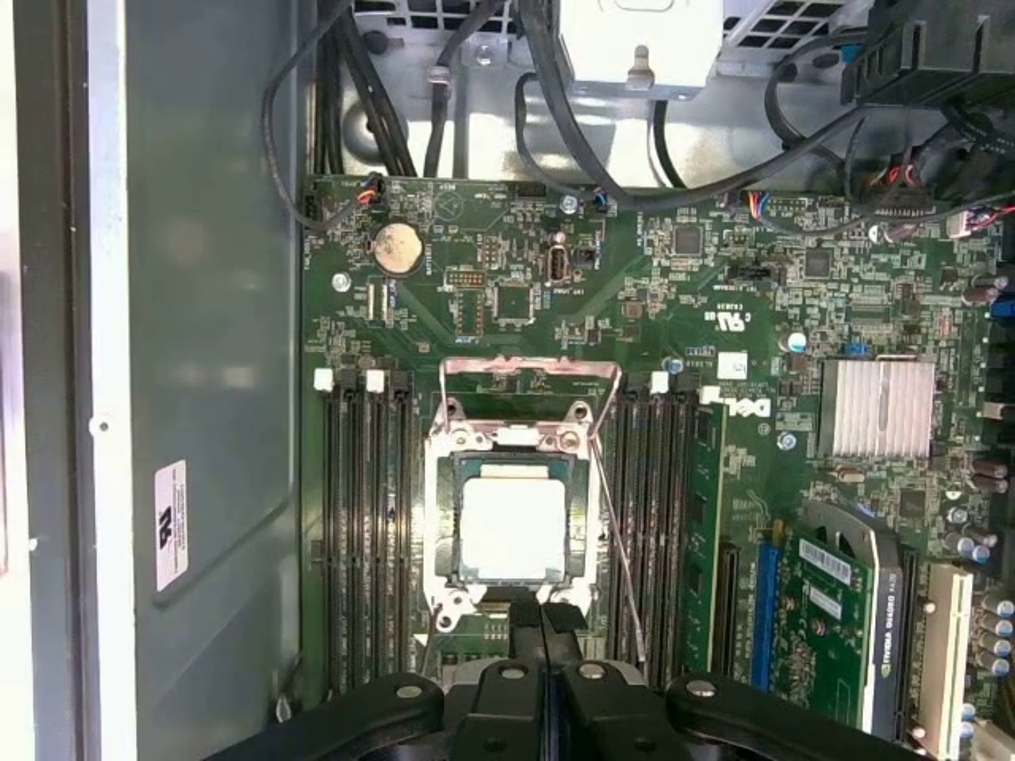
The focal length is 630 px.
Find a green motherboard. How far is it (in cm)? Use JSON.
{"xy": [723, 317], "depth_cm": 27.4}
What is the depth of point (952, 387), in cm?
28.2
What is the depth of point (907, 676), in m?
0.28
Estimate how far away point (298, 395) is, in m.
0.27
